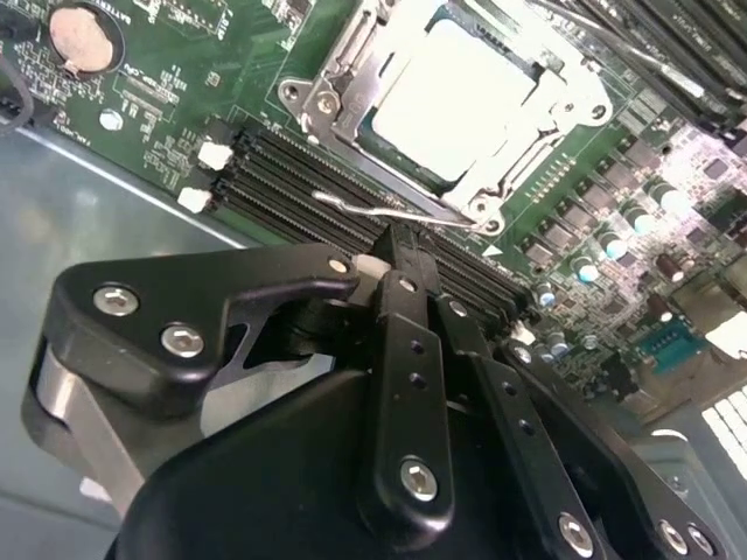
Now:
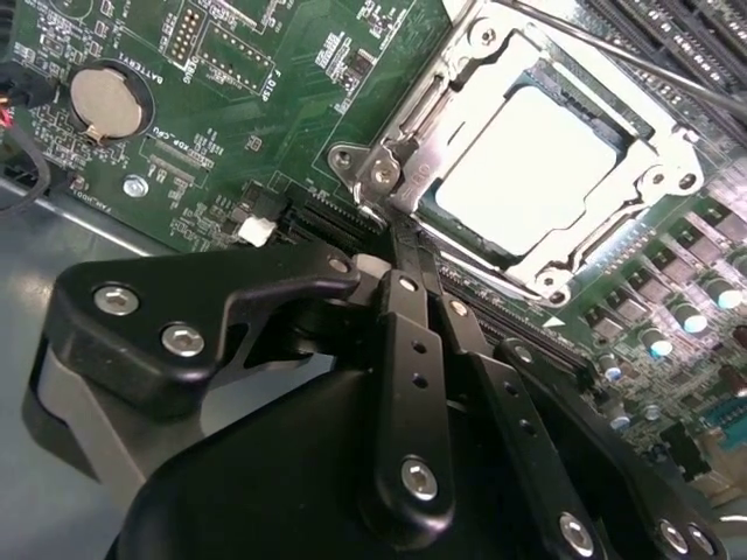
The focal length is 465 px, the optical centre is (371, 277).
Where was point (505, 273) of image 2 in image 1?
[442, 200]
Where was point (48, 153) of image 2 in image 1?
[33, 89]
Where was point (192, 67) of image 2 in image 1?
[155, 8]
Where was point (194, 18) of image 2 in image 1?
out of view
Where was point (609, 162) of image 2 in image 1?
[524, 92]
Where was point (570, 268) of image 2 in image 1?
[500, 195]
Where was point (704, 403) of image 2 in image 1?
[637, 332]
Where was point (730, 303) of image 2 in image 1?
[645, 228]
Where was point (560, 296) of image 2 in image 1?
[495, 225]
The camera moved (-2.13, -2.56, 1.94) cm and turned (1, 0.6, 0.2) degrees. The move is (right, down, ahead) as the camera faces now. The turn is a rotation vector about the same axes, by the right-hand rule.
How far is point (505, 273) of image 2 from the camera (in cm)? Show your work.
Same point in image 1: (442, 200)
Lens distortion: small
Without the rotation = (442, 200) rotated by (-1, -0.6, -0.2) degrees = (437, 208)
Disparity in x = 437 − 505 = -68 px
Pixels from centre = 437 − 371 = 66 px
Depth = (focal length × move right − pixels from centre × move ahead) ÷ disparity = (465 × (-2.13) − 66 × 1.94) ÷ (-68) = (-990.45 − 128.04) ÷ (-68) = -1118.49 ÷ (-68) = 16.4 cm
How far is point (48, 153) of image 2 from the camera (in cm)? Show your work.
Same point in image 1: (33, 89)
Lens distortion: small
Without the rotation = (33, 89) rotated by (-1, -0.6, -0.2) degrees = (27, 98)
Disparity in y = 98 − 153 = -55 px
Pixels from centre = 98 − 277 = -179 px
Depth = (focal length × move down − pixels from centre × move ahead) ÷ disparity = (465 × (-2.56) − (-179) × 1.94) ÷ (-55) = (-1190.4 − (-347.26)) ÷ (-55) = -843.14 ÷ (-55) = 15.3 cm
